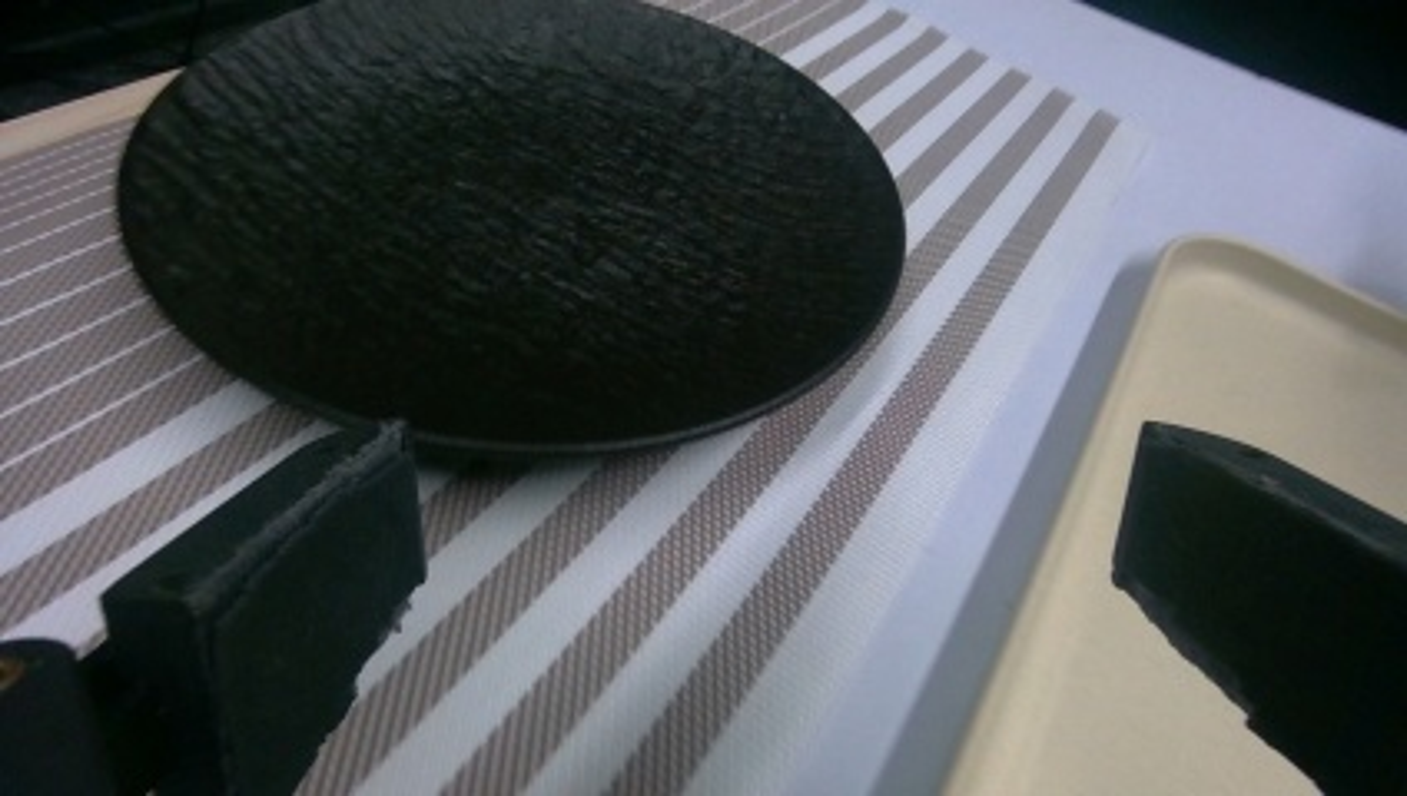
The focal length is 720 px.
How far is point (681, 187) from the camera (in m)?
0.227
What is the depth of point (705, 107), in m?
0.253
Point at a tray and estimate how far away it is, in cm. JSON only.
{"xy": [1262, 363], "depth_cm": 23.3}
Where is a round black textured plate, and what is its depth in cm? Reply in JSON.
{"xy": [516, 223], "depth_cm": 20.4}
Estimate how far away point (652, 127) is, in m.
0.244
